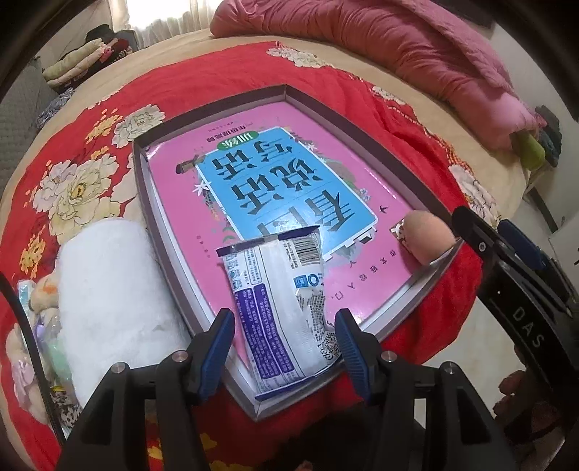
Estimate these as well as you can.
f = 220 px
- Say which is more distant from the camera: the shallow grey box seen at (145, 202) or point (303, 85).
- Point (303, 85), I'd say.
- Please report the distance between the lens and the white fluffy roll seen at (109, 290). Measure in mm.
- 90 mm from the camera.
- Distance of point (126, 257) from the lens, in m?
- Close to 0.109 m.
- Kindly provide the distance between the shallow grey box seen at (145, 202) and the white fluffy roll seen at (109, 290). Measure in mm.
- roughly 101 mm
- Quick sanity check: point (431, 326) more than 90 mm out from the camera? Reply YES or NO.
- YES
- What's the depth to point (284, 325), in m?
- About 0.120 m from the camera.
